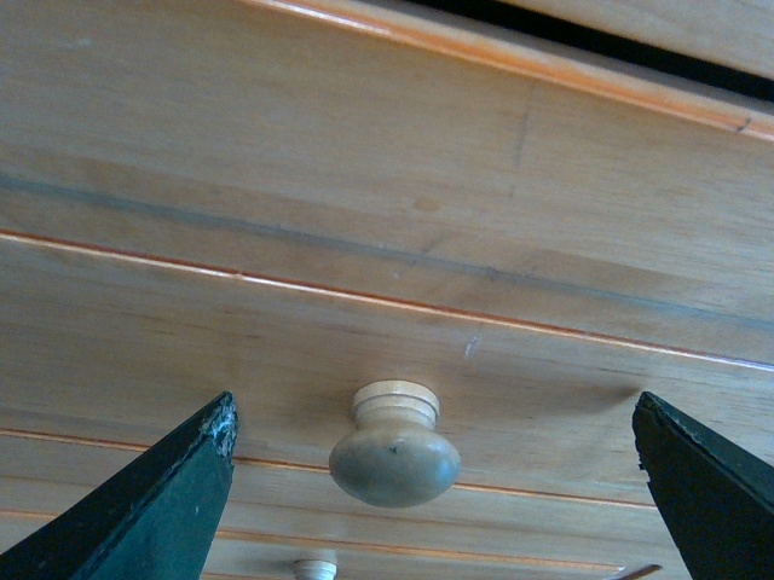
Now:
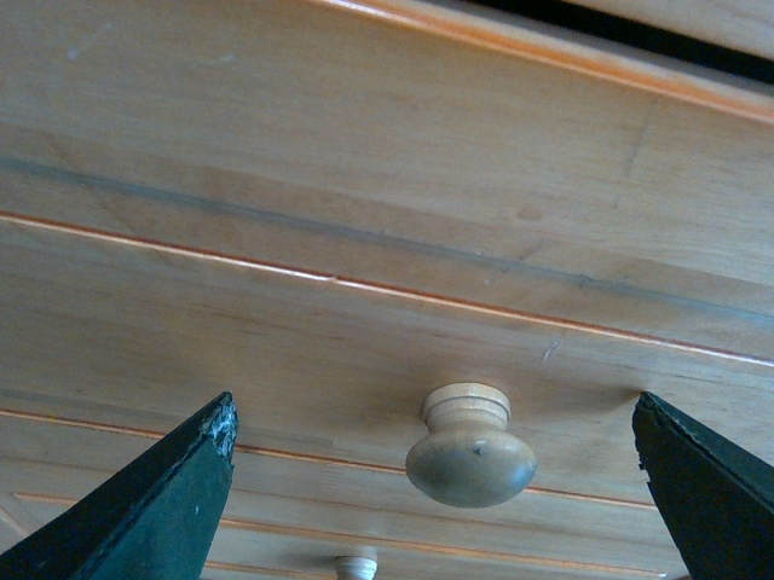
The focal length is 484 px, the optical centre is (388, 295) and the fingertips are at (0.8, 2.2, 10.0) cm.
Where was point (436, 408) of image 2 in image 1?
[361, 406]
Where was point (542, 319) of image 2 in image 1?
[457, 313]
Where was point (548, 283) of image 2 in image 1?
[458, 276]
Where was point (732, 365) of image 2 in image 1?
[653, 357]
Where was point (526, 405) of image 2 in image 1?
[456, 402]
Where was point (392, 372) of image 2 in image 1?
[315, 371]
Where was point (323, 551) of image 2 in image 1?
[280, 555]
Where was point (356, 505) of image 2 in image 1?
[304, 508]
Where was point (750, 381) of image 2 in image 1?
[673, 372]
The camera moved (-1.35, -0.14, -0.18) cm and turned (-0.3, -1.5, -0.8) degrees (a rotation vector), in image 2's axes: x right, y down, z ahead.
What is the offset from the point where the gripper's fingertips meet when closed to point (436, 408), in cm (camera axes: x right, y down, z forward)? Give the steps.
In image 1: (361, 406)
Lens distortion: small
Corrected for the turn = (361, 406) rotated by (0.3, 1.5, 0.8) degrees = (372, 403)
Parallax in x = 372 - 436 = -64 px
Pixels from centre = 372 - 388 = -16 px
Depth = (focal length * move right - pixels from centre * move ahead) / parallax = (484 * (-1.35) - (-16) * (-0.18)) / (-64) = (-653.4 - 2.88) / (-64) = -656.28 / (-64) = 10.3 cm
Right of the camera = (x - centre x) * depth / focal length = (436 - 388) * 10.3 / 484 = 1.0 cm
Down from the camera = (y - centre y) * depth / focal length = (408 - 295) * 10.3 / 484 = 2.4 cm
Offset = (right, down, depth) - fingertips = (1.0, 2.4, 10.3) - (0.8, 2.2, 10.0) = (0.2, 0.2, 0.3) cm
Would closing now pinch that exact spot? yes
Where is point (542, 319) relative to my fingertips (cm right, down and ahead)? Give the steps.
In image 1: (457, 313)
Lens distortion: small
Corrected for the turn = (457, 313) rotated by (0.3, 1.5, 0.8) degrees = (470, 312)
Parallax in x = 470 - 542 = -72 px
Pixels from centre = 470 - 388 = 82 px
Depth = (focal length * move right - pixels from centre * move ahead) / parallax = (484 * (-1.35) - 82 * (-0.18)) / (-72) = (-653.4 - (-14.76)) / (-72) = -638.64 / (-72) = 8.9 cm
Right of the camera = (x - centre x) * depth / focal length = (542 - 388) * 8.9 / 484 = 2.8 cm
Down from the camera = (y - centre y) * depth / focal length = (319 - 295) * 8.9 / 484 = 0.4 cm
Offset = (right, down, depth) - fingertips = (2.8, 0.4, 8.9) - (0.8, 2.2, 10.0) = (2.0, -1.8, -1.1) cm
Would closing now pinch that exact spot? no
